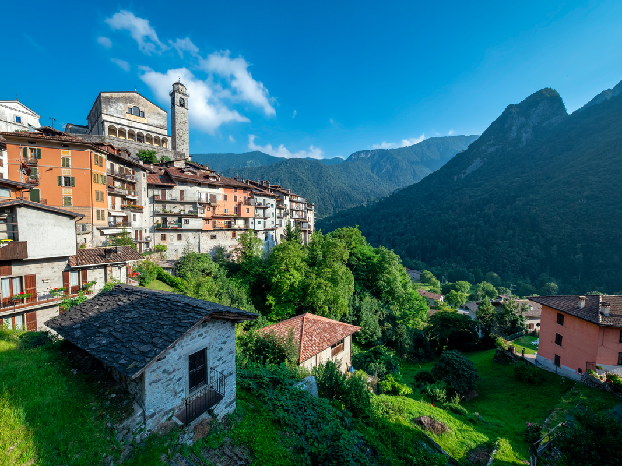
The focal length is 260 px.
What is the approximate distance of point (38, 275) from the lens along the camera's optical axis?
52.8ft

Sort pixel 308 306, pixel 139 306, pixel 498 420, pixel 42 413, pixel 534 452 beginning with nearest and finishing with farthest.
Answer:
pixel 42 413, pixel 139 306, pixel 534 452, pixel 498 420, pixel 308 306

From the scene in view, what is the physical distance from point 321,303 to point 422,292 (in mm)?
52647

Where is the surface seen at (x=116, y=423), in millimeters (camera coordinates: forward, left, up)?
(6688, 4981, -4909)

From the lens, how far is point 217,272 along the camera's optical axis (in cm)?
3152

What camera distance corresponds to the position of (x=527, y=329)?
1470 inches

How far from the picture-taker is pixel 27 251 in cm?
1487

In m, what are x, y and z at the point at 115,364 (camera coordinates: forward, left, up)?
(6.37, 4.76, -3.24)

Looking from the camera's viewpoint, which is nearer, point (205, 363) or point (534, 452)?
point (205, 363)

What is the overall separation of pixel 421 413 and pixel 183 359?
1524 centimetres

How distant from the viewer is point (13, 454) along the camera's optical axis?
5.58m

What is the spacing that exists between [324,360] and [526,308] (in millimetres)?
40050

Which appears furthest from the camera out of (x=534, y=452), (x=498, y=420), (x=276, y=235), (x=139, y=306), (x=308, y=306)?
(x=276, y=235)

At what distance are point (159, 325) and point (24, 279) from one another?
1489 cm

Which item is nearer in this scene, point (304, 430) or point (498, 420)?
point (304, 430)

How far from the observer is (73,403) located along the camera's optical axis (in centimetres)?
697

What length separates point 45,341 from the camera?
1067 cm

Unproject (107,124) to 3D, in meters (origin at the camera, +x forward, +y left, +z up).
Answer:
(47.71, 37.01, 19.75)

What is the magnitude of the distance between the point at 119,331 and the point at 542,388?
28.8 metres

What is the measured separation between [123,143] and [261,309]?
41605 millimetres

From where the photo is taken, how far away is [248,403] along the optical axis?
9862mm

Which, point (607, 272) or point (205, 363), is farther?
point (607, 272)

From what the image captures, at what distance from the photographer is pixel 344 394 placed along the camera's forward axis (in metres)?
12.3
